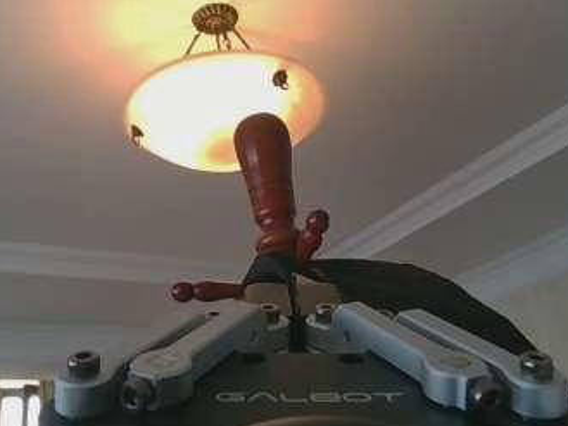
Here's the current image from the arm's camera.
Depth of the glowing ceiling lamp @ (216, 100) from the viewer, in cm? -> Approximately 173.9 cm.
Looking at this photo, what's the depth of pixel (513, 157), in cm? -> Somewhere near 312.9 cm.
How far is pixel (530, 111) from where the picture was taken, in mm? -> It's about 2881 mm away.
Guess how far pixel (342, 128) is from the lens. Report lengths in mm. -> It's 2784 mm away.
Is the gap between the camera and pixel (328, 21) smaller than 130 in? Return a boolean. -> true
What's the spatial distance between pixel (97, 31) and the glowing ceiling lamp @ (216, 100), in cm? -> Around 55.4 cm.
